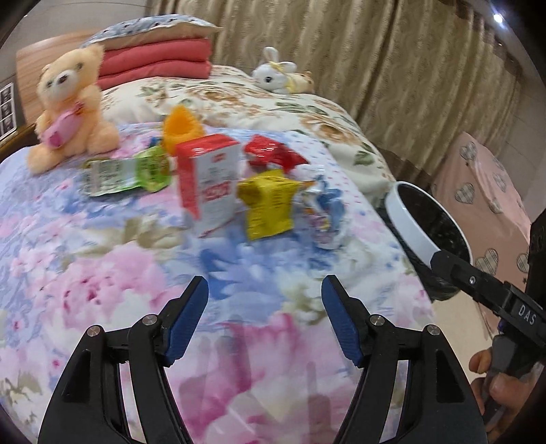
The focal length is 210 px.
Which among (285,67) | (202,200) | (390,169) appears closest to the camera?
(202,200)

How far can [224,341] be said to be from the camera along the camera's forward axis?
0.129m

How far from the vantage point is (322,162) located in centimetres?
36.4

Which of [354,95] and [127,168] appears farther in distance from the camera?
[354,95]

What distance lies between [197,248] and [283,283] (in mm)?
81

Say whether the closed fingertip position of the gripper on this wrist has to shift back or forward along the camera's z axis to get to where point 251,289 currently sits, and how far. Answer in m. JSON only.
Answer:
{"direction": "forward", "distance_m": 0.033}

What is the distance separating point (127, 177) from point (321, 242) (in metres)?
0.237

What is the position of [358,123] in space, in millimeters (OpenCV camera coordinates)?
(734, -780, 1370)

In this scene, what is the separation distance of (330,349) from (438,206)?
1.247ft

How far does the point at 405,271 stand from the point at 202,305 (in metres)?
0.230

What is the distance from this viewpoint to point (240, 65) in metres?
1.208

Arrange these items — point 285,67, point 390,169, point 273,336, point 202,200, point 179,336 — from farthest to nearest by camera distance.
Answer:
point 390,169, point 285,67, point 202,200, point 273,336, point 179,336

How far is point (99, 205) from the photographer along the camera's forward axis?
0.617 feet

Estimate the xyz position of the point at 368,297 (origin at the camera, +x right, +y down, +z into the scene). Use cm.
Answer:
(10.1, 7.0, 17.6)

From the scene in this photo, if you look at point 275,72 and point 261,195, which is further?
point 275,72

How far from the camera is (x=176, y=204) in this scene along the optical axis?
21.8cm

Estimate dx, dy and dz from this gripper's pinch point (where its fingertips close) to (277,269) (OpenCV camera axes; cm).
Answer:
(1.3, 0.5, 5.2)

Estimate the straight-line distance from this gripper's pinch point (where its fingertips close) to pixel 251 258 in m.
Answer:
0.057

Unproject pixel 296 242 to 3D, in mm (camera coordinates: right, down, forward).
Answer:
(34, 18, 212)

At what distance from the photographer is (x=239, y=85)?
2.072 ft

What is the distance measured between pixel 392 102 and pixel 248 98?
1320 millimetres

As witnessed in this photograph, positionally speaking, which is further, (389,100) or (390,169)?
(390,169)

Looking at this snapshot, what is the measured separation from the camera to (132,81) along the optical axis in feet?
1.792

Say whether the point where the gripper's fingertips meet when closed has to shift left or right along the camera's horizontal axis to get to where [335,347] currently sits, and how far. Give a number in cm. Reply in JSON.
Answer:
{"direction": "right", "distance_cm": 5.7}

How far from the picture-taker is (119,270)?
5.75 inches

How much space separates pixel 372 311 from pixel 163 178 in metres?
0.280

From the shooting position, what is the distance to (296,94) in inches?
30.41
